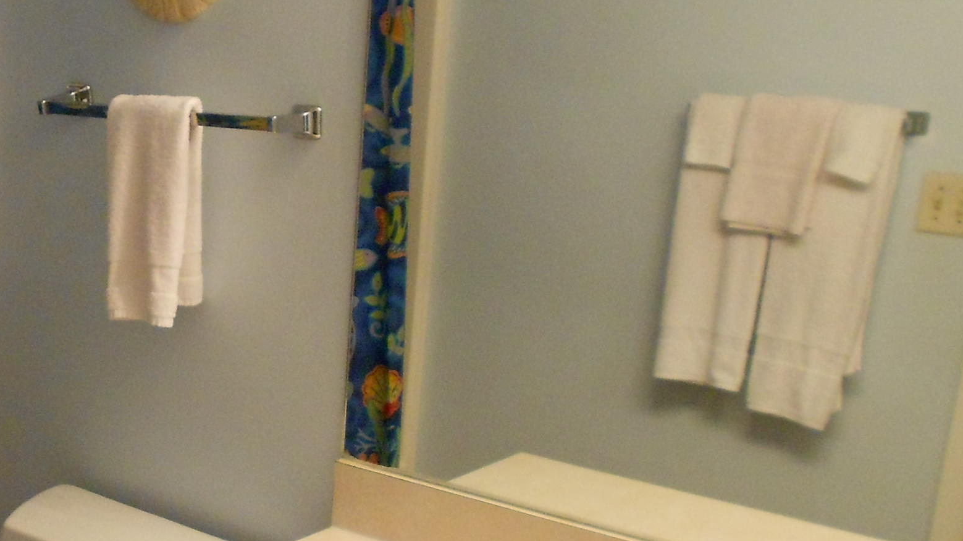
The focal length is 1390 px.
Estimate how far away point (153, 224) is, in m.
2.073
